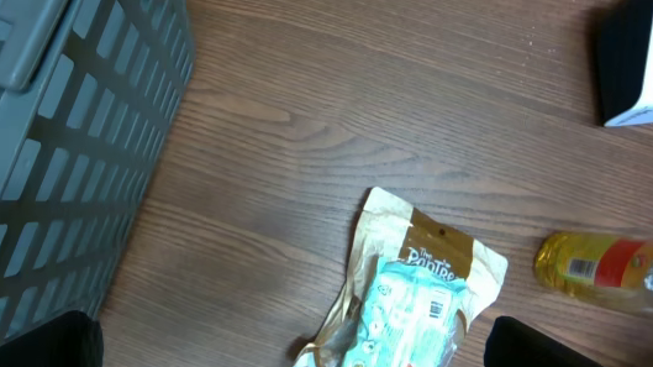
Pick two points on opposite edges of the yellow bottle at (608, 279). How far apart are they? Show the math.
Real span ≈ 5.8 cm
Edge pixels: (605, 307), (614, 237)
Span in pixels = √((614 - 605)² + (307 - 237)²) = 71 px
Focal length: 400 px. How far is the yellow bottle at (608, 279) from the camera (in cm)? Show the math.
Distance from the camera = focal length × real span / span in pixels = 400 × 5.8 / 71 = 32.7 cm
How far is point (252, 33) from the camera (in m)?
0.405
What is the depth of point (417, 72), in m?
0.404
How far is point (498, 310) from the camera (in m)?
0.391
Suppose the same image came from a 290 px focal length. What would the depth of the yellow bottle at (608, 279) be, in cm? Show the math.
Distance from the camera = focal length × real span / span in pixels = 290 × 5.8 / 71 = 23.7 cm
